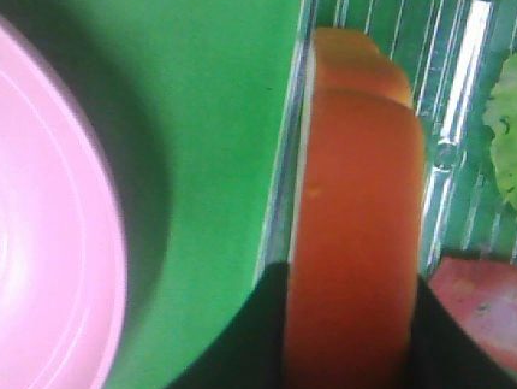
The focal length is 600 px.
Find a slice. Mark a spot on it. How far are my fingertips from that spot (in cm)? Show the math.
Where the fingertips would meet: pixel (338, 308), depth ≈ 12.0 cm
Slice: pixel (355, 247), depth ≈ 8.4 cm
Ahead = object depth - fingertip depth = 8.4 - 12.0 = -3.6 cm
Right of the fingertips ≈ 0.2 cm
Down from the fingertips ≈ -1.8 cm
Distance = sqrt(ahead^2 + right^2 + down^2) = sqrt((-3.6)^2 + 0.2^2 + (-1.8)^2) = 4.0 cm
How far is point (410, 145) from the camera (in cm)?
8.9
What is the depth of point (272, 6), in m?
0.205
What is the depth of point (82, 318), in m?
0.201
